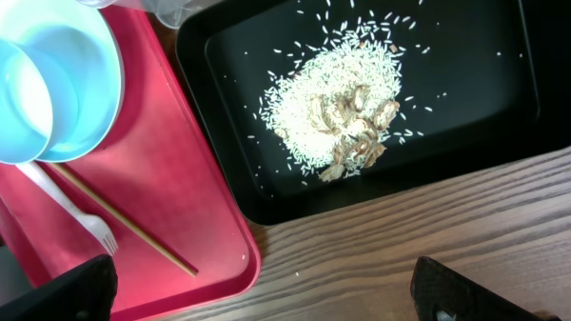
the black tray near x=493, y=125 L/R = right
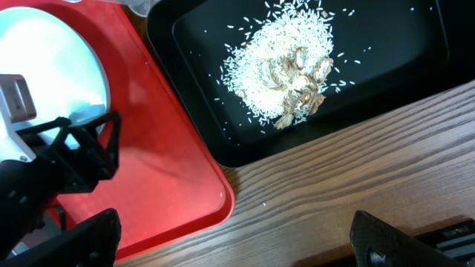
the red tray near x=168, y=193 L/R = left
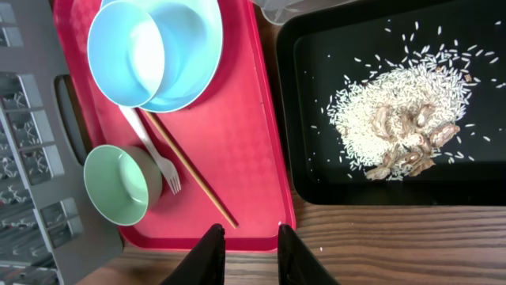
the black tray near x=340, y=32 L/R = right
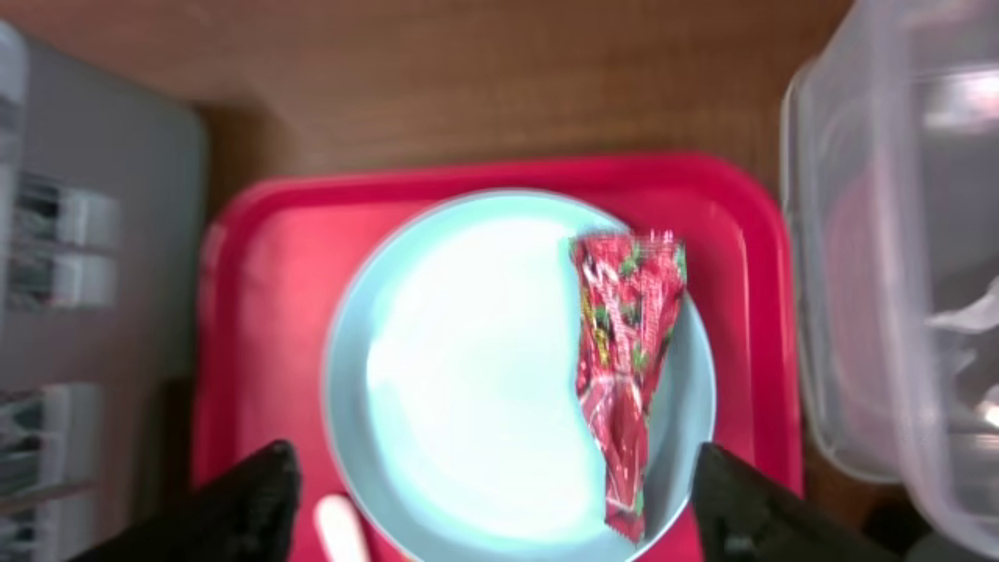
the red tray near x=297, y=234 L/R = left
